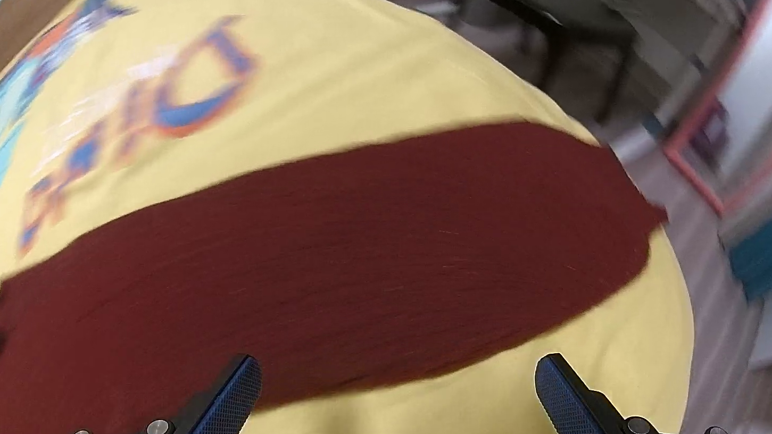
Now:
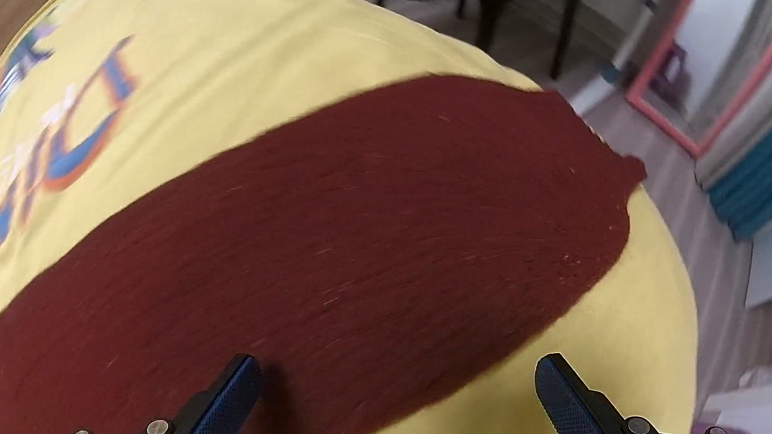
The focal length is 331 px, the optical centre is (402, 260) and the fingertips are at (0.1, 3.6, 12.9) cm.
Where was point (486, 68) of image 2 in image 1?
[559, 119]
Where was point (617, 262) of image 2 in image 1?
[629, 283]
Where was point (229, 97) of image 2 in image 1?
[359, 100]
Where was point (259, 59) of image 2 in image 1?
[386, 72]
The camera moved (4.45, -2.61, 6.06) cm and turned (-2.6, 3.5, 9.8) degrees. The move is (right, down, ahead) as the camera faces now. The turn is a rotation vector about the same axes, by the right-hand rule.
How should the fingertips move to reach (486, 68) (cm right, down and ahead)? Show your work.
In image 1: (559, 119)
Lens distortion: too large to triangulate
Estimated depth ≈ 21.7 cm
Right of the camera ≈ 6.5 cm
Down from the camera ≈ -14.8 cm
From the fingertips = (right, down, depth) - fingertips = (6.5, -14.8, 21.7) - (0.1, 3.6, 12.9) = (6.4, -18.4, 8.8) cm
Between the fingers? no
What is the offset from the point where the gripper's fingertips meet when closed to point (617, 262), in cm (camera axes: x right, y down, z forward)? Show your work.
In image 1: (629, 283)
Lens distortion: too large to triangulate
Estimated depth ≈ 15.0 cm
Right of the camera ≈ 11.6 cm
Down from the camera ≈ 0.1 cm
From the fingertips = (right, down, depth) - fingertips = (11.6, 0.1, 15.0) - (0.1, 3.6, 12.9) = (11.5, -3.5, 2.1) cm
Between the fingers? no
